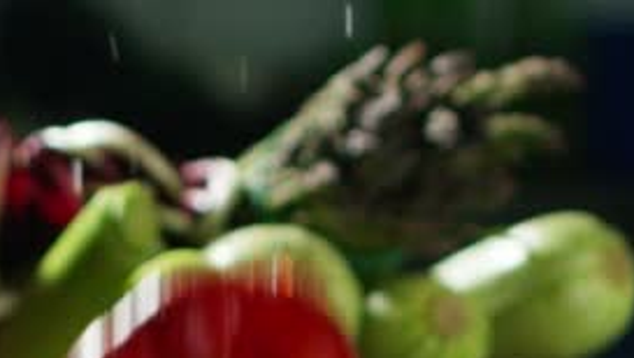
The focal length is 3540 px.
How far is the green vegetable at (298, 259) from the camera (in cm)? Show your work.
Edges: (207, 244), (361, 326)
True span ≈ 5.0 cm
Span in the image = √((361 - 207)² + (326 - 244)²) = 174 px
Depth = focal length × true span / span in the image = 3540 × 5.0 / 174 = 101.7 cm
